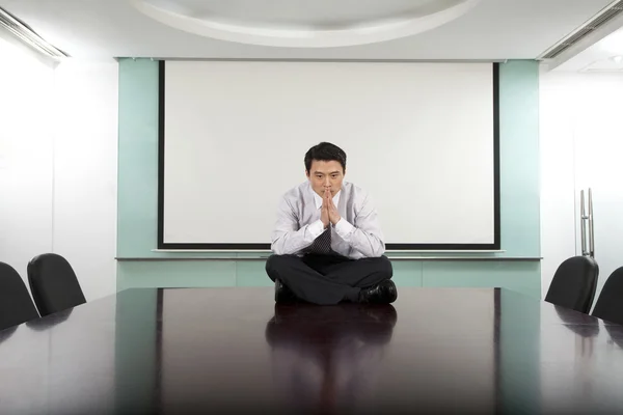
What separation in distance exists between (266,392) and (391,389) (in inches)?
10.0

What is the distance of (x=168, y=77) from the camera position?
487cm

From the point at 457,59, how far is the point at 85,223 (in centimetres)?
407

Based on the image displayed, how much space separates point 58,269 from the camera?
253 centimetres

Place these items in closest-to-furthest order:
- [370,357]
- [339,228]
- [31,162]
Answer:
[370,357], [339,228], [31,162]

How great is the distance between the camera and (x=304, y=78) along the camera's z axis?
489 centimetres

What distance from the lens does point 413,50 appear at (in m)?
4.59

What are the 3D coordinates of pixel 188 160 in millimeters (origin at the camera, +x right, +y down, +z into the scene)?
(-1216, -467, 4855)

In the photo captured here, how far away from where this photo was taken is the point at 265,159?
192 inches

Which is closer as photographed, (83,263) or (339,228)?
(339,228)

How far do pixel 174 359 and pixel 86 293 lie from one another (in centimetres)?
424

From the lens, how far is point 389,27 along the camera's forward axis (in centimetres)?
453

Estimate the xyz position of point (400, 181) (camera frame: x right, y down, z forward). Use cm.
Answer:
(89, -26, 490)

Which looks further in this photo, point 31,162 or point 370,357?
point 31,162

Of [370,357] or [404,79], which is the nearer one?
[370,357]

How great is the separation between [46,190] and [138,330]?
393cm

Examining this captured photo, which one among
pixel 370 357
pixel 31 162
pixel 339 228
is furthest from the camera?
pixel 31 162

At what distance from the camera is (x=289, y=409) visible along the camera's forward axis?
0.89m

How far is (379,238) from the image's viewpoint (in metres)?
2.82

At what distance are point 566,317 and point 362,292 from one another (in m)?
0.86

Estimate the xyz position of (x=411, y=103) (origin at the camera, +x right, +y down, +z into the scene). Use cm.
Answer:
(100, -104, 491)

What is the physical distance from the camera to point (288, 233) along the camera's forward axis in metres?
2.74

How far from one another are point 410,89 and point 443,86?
1.10ft
